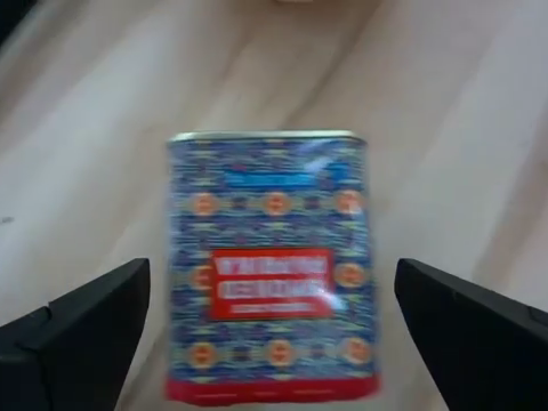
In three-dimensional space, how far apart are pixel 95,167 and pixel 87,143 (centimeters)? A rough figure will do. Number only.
1
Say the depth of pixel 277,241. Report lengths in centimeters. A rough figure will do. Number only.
11
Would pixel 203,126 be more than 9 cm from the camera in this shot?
yes
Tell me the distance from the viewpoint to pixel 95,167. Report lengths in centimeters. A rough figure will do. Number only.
16
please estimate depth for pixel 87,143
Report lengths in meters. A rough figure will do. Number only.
0.16
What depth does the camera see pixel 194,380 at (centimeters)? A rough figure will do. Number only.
10
